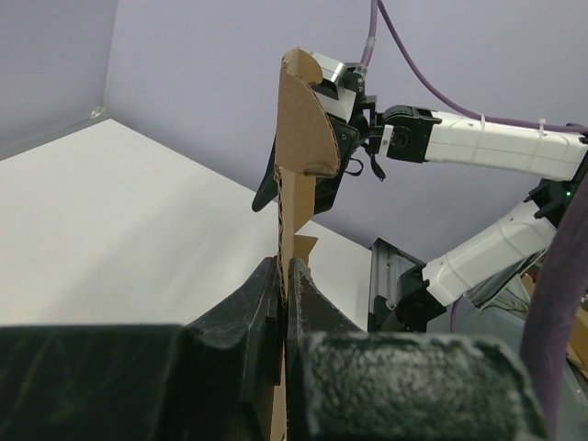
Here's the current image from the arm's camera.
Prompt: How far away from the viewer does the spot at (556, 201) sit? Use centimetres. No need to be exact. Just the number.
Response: 44

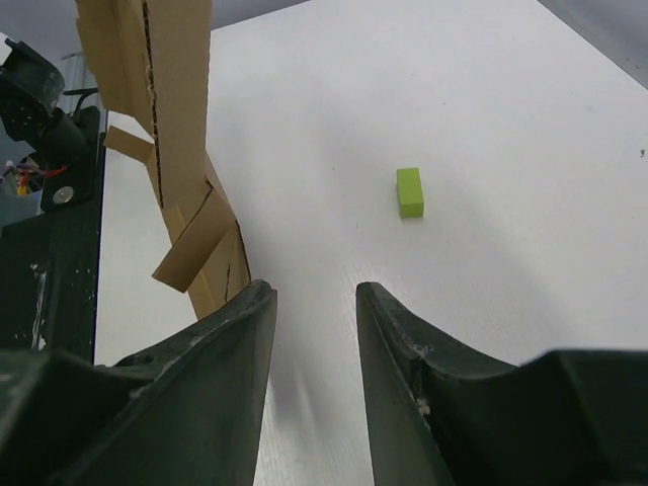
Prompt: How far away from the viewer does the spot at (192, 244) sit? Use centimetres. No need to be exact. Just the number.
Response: 17

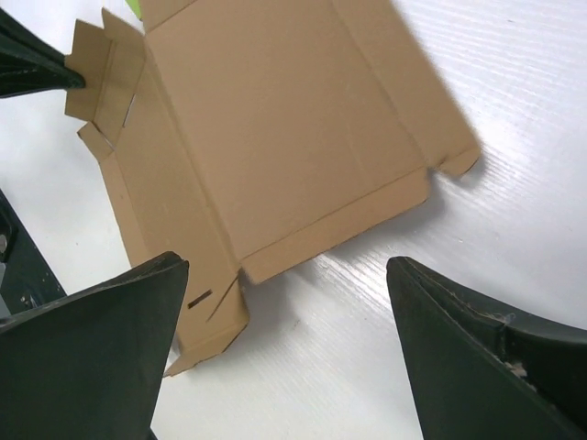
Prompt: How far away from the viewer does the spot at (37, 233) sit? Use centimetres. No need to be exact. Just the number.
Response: 52

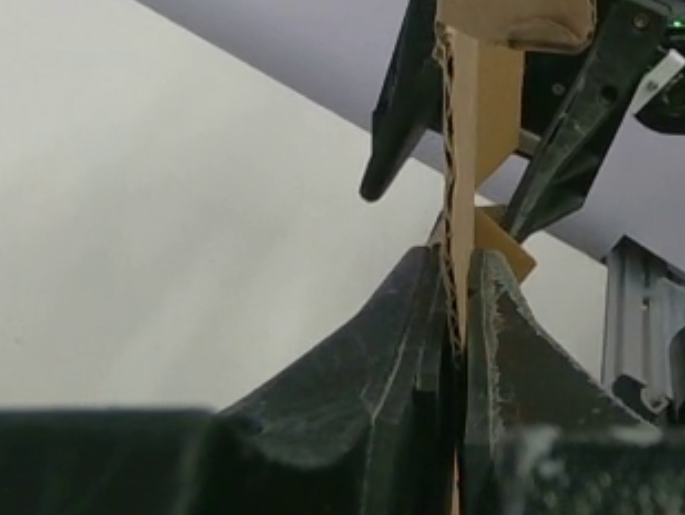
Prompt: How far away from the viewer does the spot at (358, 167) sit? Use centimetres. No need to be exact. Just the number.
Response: 80

